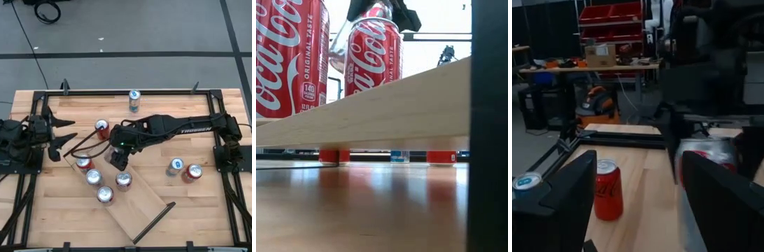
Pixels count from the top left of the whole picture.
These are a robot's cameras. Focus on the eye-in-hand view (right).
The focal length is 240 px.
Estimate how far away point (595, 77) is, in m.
3.67
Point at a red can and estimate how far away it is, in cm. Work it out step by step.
Position in the image: (608, 189)
Edge pixels: (608, 160), (608, 220)
Span in the image = 220 - 160 = 60 px
Actual span ≈ 12.8 cm
Depth = focal length · actual span / span in the image = 240 · 12.8 / 60 = 51.2 cm
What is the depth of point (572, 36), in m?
3.91
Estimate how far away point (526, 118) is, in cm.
317.3
